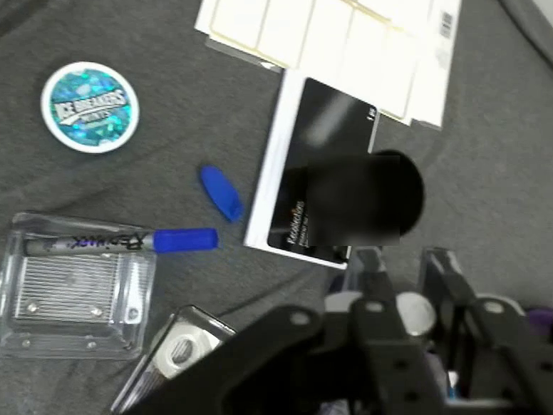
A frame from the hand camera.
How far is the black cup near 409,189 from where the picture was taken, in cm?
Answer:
I'd say 49.5 cm.
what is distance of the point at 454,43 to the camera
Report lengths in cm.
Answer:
66.7 cm.
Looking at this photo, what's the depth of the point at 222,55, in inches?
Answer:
About 21.1 in from the camera.
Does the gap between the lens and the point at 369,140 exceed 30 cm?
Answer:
Yes.
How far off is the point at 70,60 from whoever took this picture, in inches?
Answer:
18.7 in or so.
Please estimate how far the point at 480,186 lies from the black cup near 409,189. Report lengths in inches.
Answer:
approx 9.4 in
